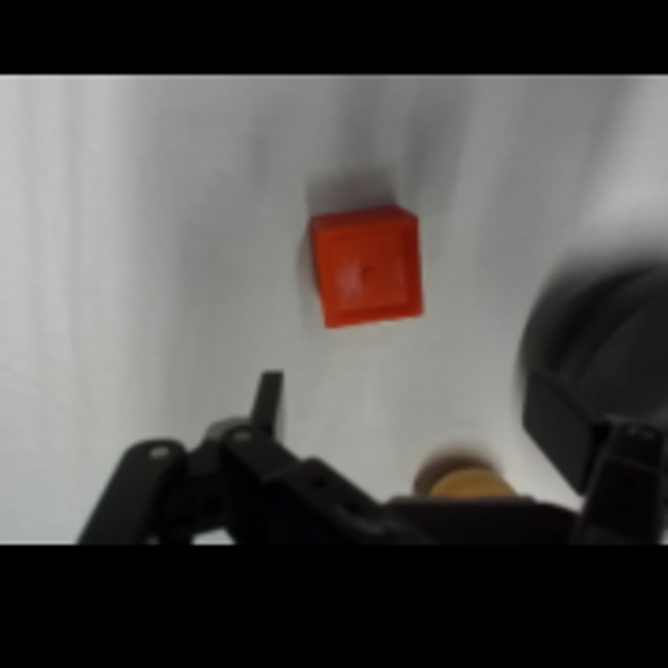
the red cube at <367, 263> depth value (centimetres): 23.9
pixel <658, 102> camera depth (centimetres): 26.5
dist pixel <542, 244> to the red cube at <367, 263> (centimetres): 13.1
